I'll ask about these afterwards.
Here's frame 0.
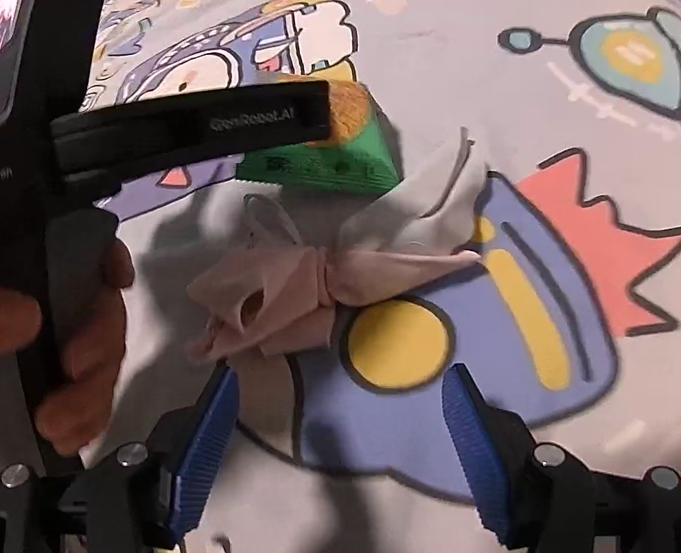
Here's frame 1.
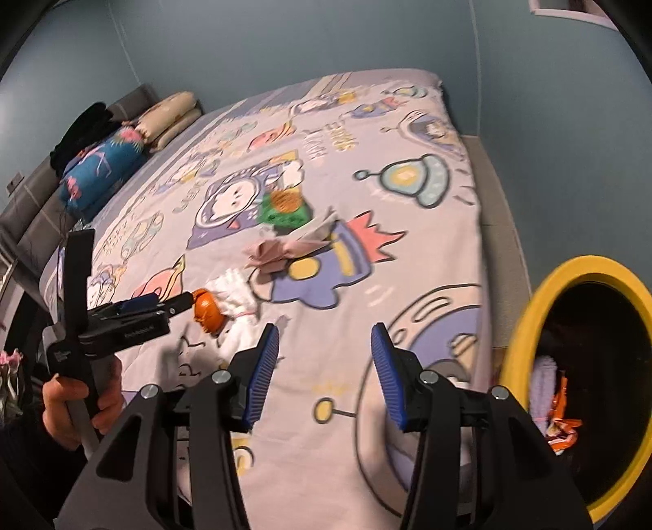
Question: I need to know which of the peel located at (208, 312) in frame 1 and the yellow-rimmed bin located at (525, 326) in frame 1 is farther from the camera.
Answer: The peel

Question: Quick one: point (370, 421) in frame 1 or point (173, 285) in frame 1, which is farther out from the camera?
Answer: Point (173, 285) in frame 1

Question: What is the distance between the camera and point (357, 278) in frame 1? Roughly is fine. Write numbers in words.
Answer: Twenty-nine centimetres

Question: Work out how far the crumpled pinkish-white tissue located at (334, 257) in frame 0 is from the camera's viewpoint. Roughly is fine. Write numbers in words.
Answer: Seventeen centimetres

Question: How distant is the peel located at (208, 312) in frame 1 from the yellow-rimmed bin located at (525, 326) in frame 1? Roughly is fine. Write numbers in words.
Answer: Thirty-three centimetres

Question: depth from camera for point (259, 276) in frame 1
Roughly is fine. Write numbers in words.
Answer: Thirty-four centimetres

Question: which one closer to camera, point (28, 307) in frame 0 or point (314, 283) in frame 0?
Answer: Point (28, 307) in frame 0

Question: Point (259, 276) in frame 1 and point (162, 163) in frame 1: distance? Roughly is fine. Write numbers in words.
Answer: One hundred fourteen centimetres

